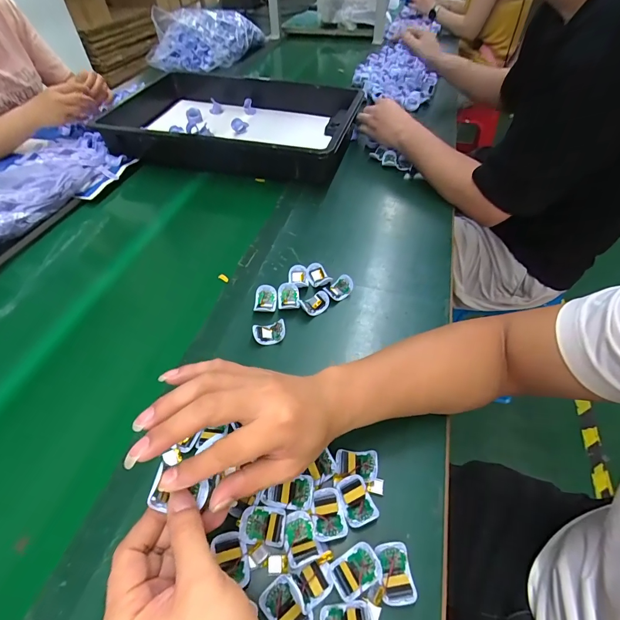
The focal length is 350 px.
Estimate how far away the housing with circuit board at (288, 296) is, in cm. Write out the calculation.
Edge pixels: (288, 282), (288, 309)
Real span ≈ 4.0 cm
Span in pixels = 309 - 282 = 27 px
Depth = focal length · real span / span in pixels = 350 · 4.0 / 27 = 51.9 cm
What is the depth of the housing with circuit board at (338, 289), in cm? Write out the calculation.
Edge pixels: (330, 297), (351, 278)
Real span ≈ 4.2 cm
Span in pixels = √((351 - 330)² + (297 - 278)²) = 28 px
Depth = focal length · real span / span in pixels = 350 · 4.2 / 28 = 52.5 cm
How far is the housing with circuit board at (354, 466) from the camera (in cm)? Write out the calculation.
Edge pixels: (335, 465), (378, 465)
Real span ≈ 4.3 cm
Span in pixels = 378 - 335 = 43 px
Depth = focal length · real span / span in pixels = 350 · 4.3 / 43 = 35.0 cm
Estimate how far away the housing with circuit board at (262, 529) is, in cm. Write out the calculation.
Edge pixels: (239, 527), (284, 527)
Real span ≈ 4.1 cm
Span in pixels = 284 - 239 = 45 px
Depth = focal length · real span / span in pixels = 350 · 4.1 / 45 = 31.9 cm
